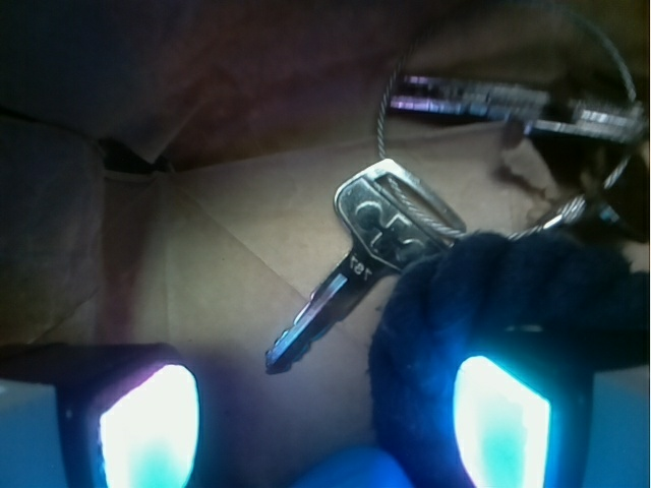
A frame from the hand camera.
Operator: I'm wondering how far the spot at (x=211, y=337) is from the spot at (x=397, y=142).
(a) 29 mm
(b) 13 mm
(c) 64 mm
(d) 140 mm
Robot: (c) 64 mm
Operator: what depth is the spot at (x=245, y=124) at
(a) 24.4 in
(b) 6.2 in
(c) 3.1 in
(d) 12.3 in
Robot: (c) 3.1 in
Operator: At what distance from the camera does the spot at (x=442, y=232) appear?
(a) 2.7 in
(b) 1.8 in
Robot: (a) 2.7 in
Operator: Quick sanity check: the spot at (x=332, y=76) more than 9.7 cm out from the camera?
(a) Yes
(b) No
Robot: (b) No
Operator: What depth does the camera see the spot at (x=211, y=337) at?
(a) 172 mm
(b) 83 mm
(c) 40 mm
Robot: (b) 83 mm
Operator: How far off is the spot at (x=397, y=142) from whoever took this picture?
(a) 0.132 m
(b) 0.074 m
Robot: (b) 0.074 m
